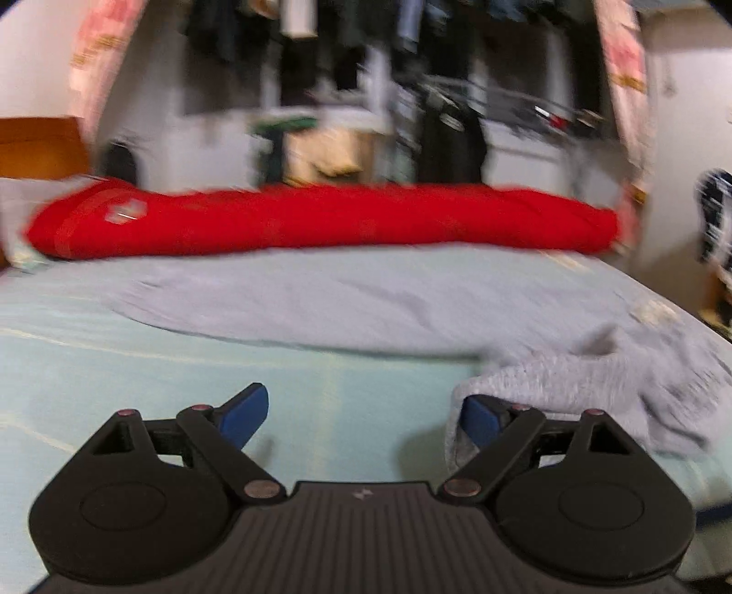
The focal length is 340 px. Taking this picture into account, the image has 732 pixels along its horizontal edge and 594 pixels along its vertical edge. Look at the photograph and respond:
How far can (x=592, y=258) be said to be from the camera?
84.7 cm

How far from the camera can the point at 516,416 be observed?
9.7 centimetres

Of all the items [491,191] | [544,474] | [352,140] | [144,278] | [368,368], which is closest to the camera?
[544,474]

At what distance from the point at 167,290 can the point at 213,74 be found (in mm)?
2437

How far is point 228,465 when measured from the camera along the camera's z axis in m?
0.072

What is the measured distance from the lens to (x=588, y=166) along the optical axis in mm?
1921

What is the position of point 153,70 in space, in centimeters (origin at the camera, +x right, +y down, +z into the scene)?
(-147.6, -166.4, 160.5)

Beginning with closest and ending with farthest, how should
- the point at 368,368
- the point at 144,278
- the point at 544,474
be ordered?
the point at 544,474
the point at 368,368
the point at 144,278

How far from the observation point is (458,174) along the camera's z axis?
152.2 centimetres

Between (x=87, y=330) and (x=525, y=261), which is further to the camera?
(x=525, y=261)

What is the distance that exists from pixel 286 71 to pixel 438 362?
8.470 ft

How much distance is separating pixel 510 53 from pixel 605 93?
0.832 meters

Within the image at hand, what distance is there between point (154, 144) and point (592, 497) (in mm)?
2671

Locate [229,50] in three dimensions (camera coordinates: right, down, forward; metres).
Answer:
(-0.771, -1.485, 1.432)

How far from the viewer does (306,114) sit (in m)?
2.172

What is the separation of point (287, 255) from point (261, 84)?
7.067ft

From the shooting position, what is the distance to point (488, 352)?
0.333 m

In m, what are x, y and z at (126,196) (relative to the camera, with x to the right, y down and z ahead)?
(-0.664, -0.312, 0.751)

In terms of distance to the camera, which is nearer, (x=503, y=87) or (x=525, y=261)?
(x=525, y=261)

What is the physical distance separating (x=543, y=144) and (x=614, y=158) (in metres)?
0.702

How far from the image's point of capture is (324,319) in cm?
41.8

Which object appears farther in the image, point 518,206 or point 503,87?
point 503,87

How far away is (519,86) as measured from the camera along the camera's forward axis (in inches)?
81.04
